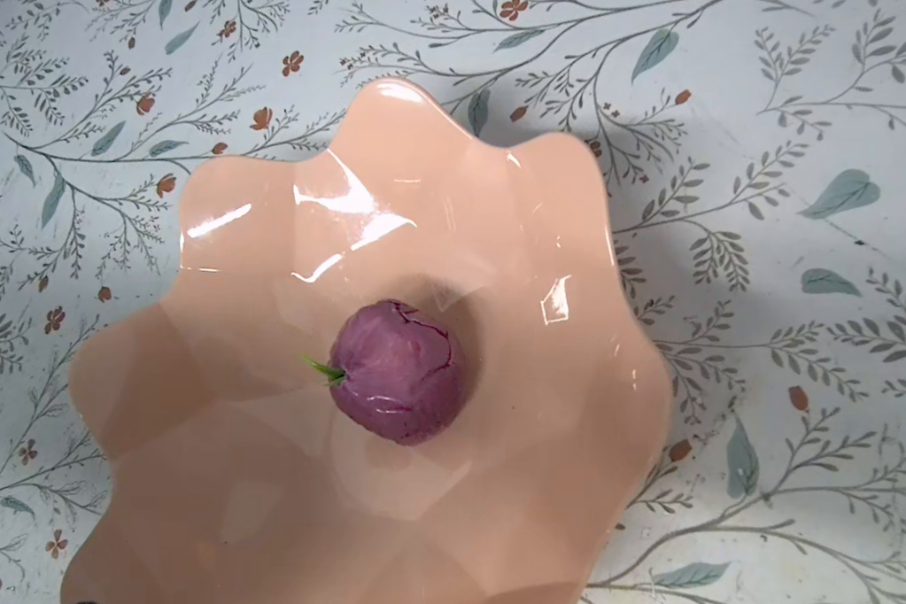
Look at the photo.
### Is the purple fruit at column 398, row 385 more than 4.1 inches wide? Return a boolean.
False

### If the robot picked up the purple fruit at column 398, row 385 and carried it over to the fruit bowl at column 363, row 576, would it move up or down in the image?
Down.

